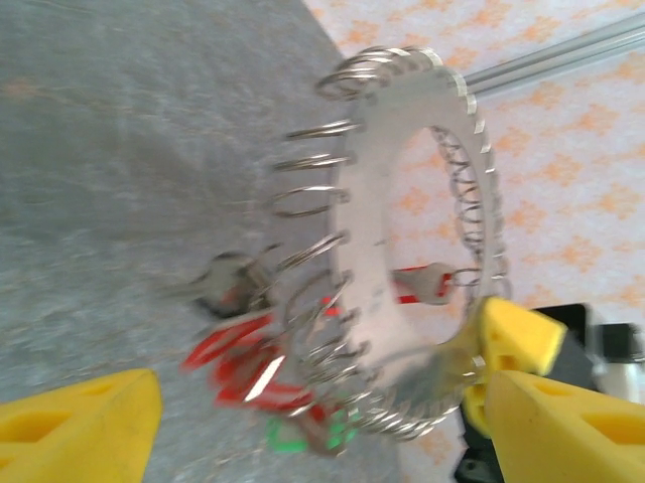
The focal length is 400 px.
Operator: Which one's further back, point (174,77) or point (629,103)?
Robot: Point (629,103) is farther.
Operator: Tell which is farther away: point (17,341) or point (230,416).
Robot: Probably point (230,416).
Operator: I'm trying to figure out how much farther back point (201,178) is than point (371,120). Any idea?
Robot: Point (201,178) sits 21.0 cm further back.
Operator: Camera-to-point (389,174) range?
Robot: About 12.4 cm.
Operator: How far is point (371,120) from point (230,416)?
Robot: Somewhere around 27.7 cm.
